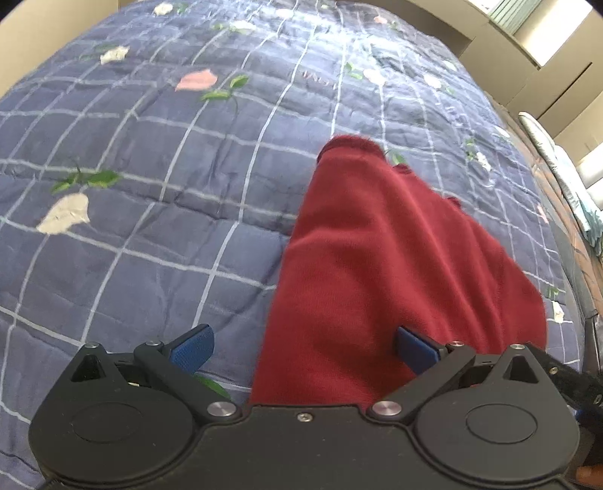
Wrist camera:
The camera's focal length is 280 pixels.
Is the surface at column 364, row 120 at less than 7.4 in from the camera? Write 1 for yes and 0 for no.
0

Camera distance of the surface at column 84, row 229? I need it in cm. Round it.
16 cm

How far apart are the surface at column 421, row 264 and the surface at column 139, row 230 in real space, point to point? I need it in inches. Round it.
7 in

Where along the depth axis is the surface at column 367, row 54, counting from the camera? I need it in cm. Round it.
45 cm

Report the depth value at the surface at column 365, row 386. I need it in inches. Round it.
5 in

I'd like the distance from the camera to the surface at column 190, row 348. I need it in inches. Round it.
4 in

